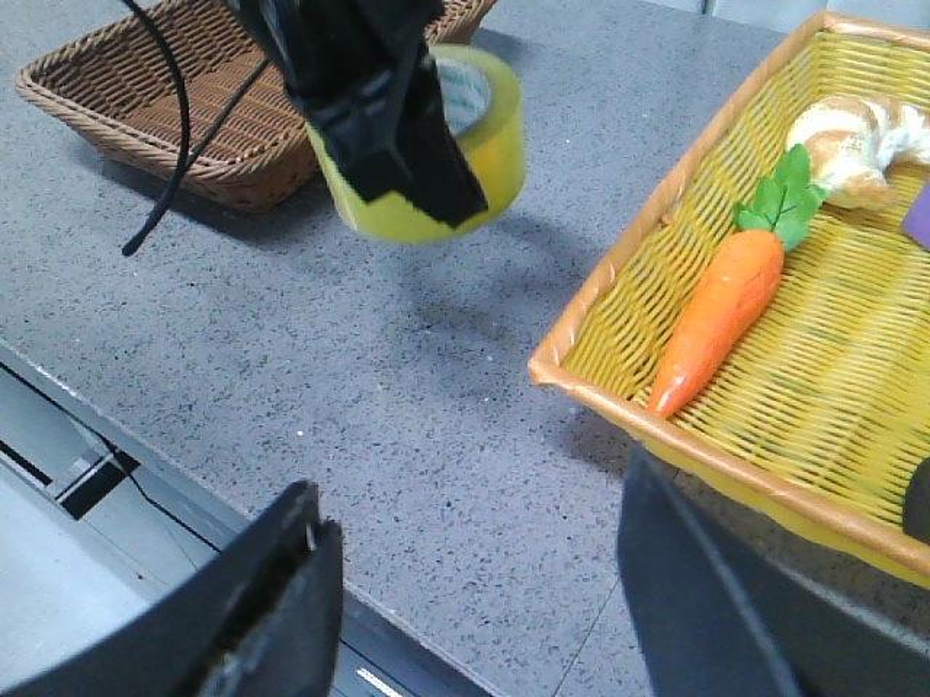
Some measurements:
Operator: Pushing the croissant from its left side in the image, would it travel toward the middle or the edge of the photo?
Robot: the edge
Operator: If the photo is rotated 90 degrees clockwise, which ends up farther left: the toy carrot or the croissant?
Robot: the toy carrot
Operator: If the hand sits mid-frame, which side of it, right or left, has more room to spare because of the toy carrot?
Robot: left
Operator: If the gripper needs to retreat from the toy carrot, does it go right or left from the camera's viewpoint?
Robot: left
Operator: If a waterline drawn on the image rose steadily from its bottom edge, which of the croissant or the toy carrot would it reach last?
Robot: the croissant
